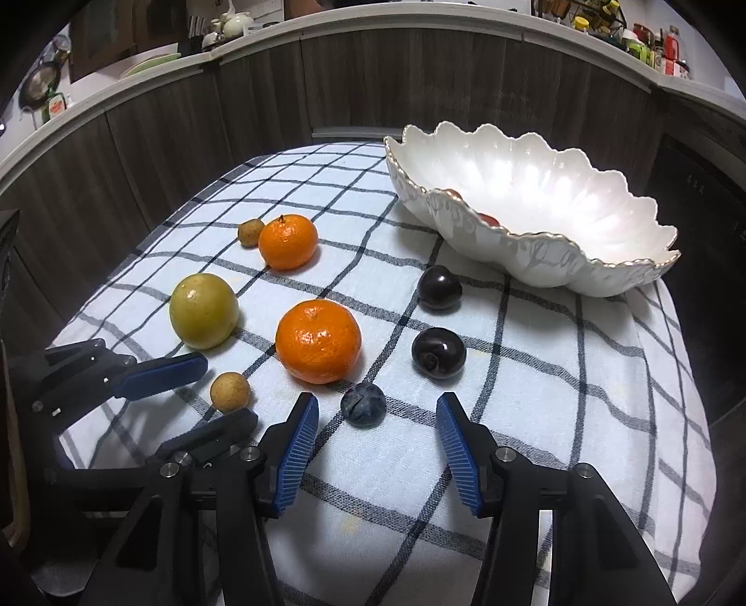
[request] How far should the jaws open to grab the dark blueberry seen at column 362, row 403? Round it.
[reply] roughly 2 cm
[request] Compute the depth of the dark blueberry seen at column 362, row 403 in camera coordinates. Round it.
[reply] roughly 13 cm
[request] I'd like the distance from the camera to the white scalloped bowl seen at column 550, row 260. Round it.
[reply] roughly 13 cm
